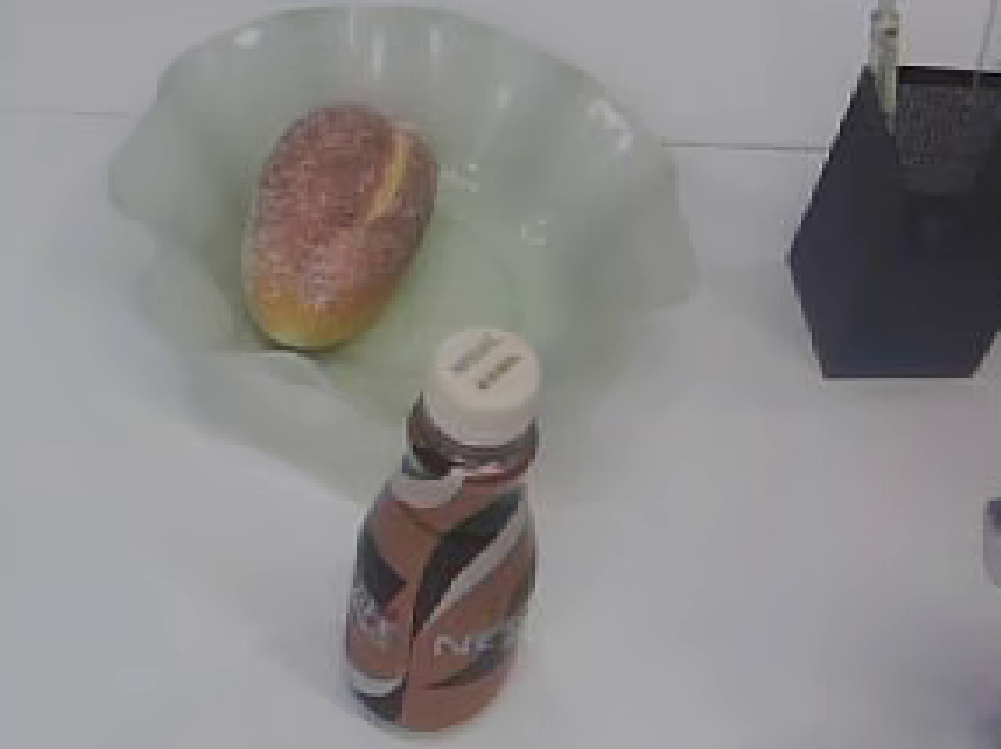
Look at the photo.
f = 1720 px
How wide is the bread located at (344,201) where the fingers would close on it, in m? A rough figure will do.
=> roughly 0.06 m
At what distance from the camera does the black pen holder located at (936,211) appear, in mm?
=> Around 649 mm.
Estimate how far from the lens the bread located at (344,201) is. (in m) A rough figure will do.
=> Roughly 0.64 m from the viewpoint.
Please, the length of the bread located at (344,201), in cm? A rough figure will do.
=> around 9 cm
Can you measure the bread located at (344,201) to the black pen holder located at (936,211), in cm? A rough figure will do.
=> Roughly 22 cm in a straight line.
